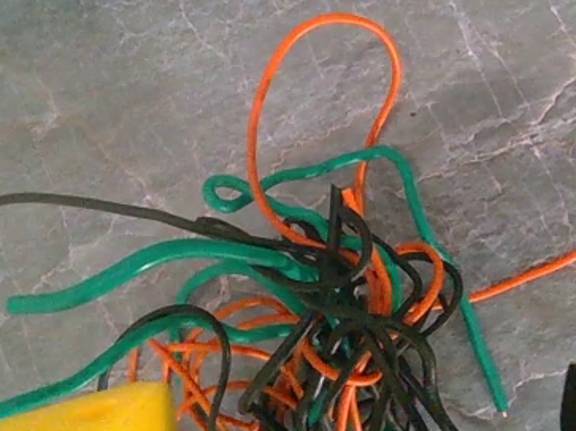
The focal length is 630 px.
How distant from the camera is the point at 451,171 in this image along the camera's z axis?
0.150 m

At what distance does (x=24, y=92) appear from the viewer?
0.181 m

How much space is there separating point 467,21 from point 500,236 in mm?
53

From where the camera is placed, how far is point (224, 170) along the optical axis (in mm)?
167

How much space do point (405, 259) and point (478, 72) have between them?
1.91 inches

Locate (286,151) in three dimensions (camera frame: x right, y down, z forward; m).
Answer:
(0.000, -0.017, 0.162)

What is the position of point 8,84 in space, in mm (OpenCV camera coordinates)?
(-78, -37, 182)

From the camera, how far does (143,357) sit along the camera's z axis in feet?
0.594

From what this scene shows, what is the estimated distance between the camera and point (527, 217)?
0.146 m

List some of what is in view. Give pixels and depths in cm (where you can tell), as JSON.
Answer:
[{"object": "knot", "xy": [335, 338], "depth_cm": 13.7}, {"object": "black strand", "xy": [3, 202]}]

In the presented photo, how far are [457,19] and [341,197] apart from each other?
0.051 metres

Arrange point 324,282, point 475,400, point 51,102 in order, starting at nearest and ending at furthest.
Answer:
point 324,282, point 475,400, point 51,102

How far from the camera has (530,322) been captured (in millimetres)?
150

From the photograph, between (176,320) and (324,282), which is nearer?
(324,282)

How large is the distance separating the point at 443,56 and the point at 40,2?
0.366 ft

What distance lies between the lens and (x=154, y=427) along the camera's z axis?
0.092 metres

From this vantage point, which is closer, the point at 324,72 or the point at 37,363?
the point at 324,72

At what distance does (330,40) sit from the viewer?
0.154 metres
